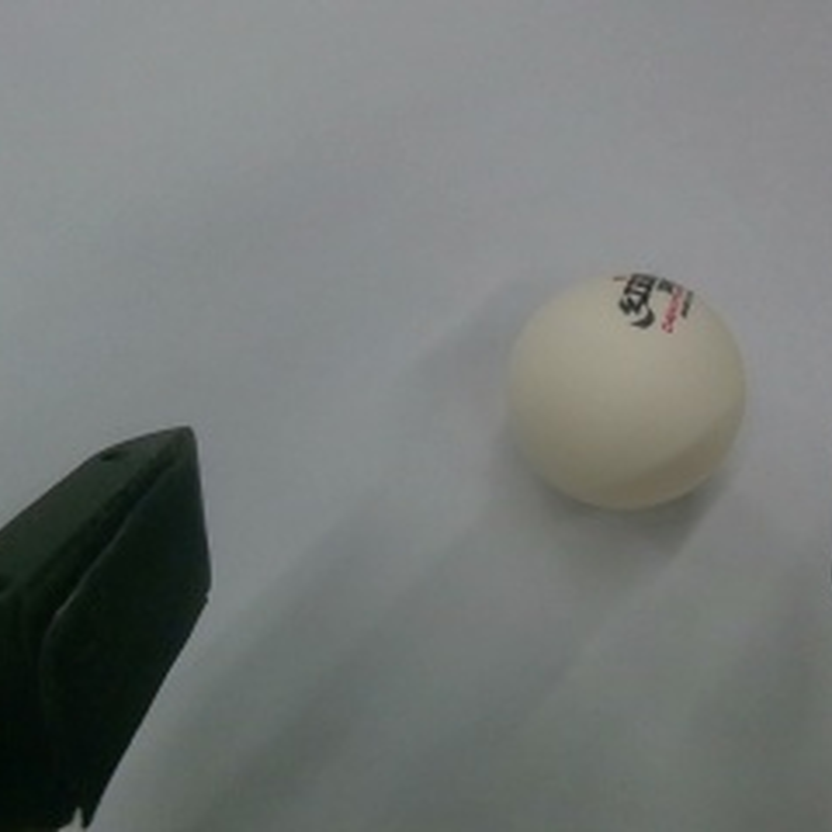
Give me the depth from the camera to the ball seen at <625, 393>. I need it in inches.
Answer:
4.4 inches
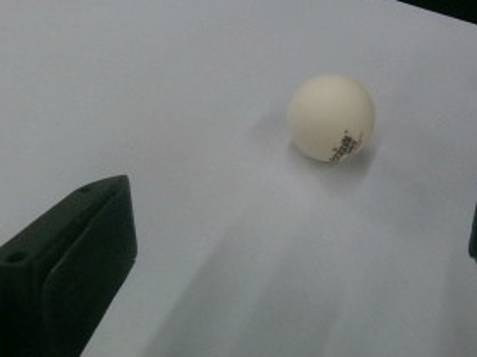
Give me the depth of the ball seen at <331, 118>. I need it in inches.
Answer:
6.0 inches
